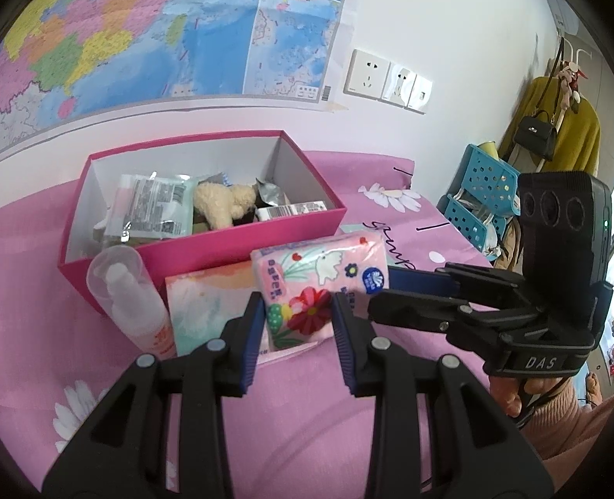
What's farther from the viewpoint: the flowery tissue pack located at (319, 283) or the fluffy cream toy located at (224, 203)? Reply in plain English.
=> Given the flowery tissue pack located at (319, 283) and the fluffy cream toy located at (224, 203), the farther one from the lens is the fluffy cream toy.
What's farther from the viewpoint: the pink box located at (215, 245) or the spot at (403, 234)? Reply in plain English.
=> Given the pink box located at (215, 245) and the spot at (403, 234), the farther one from the lens is the spot at (403, 234).
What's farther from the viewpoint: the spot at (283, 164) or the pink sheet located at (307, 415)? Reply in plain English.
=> Given the spot at (283, 164) and the pink sheet located at (307, 415), the farther one from the lens is the spot at (283, 164).
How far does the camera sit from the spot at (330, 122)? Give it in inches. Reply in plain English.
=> The range from the camera to the spot at (330, 122) is 15.3 in.
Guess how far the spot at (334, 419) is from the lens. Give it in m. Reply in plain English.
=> The spot at (334, 419) lies at roughly 0.178 m from the camera.
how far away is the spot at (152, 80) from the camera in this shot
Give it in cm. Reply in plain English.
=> The z-distance from the camera to the spot at (152, 80) is 20.5 cm.
